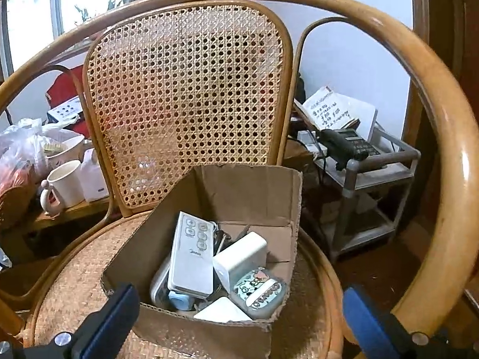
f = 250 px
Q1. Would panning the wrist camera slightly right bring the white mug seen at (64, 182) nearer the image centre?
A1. no

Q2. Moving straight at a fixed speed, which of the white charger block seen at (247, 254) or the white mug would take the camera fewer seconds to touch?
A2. the white charger block

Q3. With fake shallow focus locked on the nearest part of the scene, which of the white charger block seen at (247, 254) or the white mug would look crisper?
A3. the white charger block

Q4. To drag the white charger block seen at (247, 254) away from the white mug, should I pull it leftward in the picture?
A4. no

